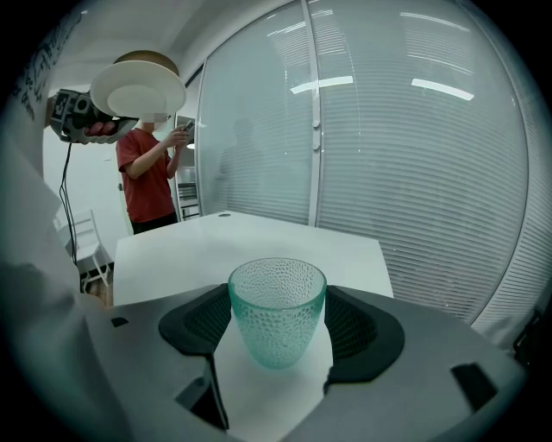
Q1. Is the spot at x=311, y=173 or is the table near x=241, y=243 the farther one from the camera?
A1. the spot at x=311, y=173

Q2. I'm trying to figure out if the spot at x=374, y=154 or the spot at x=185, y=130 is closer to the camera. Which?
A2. That would be the spot at x=374, y=154.

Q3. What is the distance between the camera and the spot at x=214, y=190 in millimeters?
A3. It's roughly 979 mm from the lens.

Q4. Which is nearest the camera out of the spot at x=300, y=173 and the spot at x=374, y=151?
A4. I'd say the spot at x=374, y=151.

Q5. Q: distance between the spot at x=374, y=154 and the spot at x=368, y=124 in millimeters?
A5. Somewhere around 117 mm.

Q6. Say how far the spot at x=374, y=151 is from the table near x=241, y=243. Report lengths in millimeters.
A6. Estimated: 559 mm.

